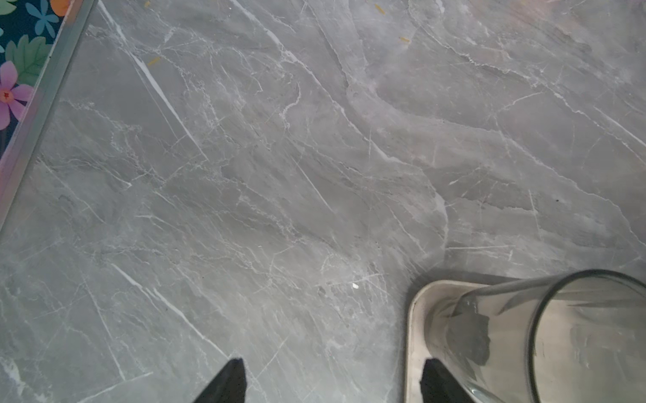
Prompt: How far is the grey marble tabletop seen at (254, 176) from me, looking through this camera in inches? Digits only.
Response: 10.9

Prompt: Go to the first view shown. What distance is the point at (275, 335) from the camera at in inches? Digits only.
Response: 9.5

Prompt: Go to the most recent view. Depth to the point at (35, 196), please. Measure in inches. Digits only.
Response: 10.3

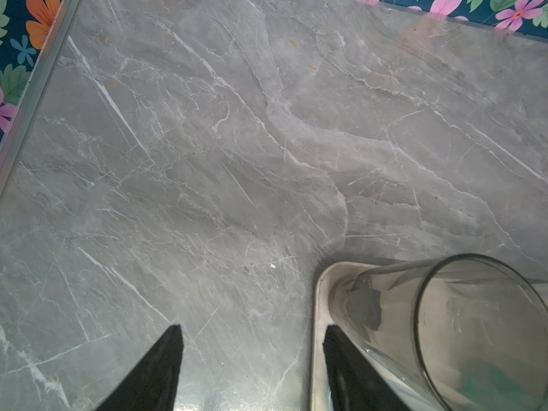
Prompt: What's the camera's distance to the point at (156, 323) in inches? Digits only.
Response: 8.8

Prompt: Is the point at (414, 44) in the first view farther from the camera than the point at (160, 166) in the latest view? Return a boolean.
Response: True

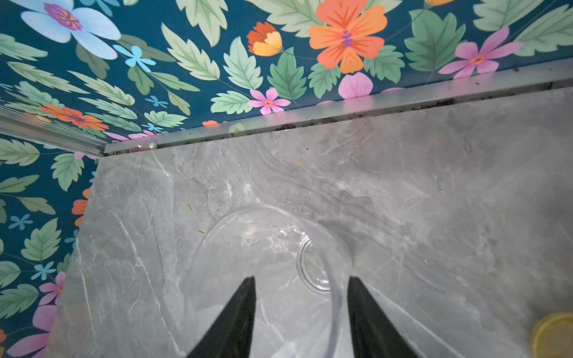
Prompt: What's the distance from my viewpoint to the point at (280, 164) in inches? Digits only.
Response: 10.6

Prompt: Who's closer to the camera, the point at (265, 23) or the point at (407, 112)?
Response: point at (265, 23)

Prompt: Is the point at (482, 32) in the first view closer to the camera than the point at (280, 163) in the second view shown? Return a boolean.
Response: False

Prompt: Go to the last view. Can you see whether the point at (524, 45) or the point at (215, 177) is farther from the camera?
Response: point at (215, 177)

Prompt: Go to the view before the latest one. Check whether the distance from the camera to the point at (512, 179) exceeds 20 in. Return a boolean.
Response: False

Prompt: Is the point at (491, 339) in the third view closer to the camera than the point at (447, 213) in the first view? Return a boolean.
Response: True

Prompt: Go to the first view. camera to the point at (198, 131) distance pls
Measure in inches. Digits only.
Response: 11.3

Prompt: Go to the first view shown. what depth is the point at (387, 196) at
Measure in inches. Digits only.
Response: 11.0

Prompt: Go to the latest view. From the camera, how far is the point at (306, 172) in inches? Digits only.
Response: 10.0

